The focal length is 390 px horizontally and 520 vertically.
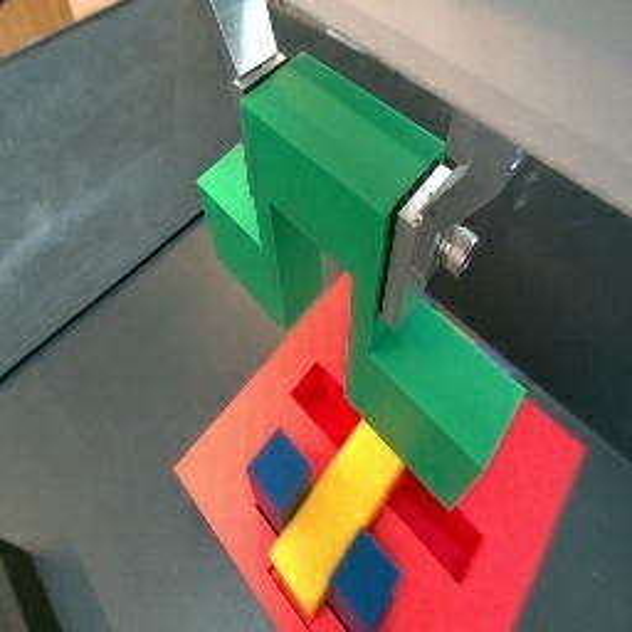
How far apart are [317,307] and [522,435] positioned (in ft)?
0.62

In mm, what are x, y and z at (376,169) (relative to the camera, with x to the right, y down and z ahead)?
(20, -33, 116)

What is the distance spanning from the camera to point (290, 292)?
0.19 meters

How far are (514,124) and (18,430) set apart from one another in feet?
1.50

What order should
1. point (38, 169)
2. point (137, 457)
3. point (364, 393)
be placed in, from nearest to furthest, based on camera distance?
point (364, 393) → point (137, 457) → point (38, 169)

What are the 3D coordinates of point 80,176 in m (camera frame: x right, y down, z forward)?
(-0.262, -0.120, 0.437)

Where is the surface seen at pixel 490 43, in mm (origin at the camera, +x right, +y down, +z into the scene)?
(31, -35, 65)

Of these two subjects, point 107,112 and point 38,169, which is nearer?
point 38,169

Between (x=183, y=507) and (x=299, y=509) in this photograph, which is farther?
(x=183, y=507)

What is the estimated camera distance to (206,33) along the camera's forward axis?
51.3 centimetres

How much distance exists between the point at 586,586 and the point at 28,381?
535 mm

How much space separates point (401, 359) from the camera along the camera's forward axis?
5.99 inches

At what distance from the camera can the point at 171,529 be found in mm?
330

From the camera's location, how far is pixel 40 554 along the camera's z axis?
1.060ft

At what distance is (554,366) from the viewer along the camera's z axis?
363 millimetres

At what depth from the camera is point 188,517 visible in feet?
1.10

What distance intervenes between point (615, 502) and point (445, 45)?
0.39 m

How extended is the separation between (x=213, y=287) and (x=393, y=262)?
1.185ft

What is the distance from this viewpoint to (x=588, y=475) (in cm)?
34.4

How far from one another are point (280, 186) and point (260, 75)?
3.2 cm

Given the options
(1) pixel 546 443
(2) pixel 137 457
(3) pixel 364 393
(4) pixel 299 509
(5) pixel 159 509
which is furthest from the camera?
(2) pixel 137 457

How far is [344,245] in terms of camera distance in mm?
128

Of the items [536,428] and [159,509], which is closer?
[536,428]
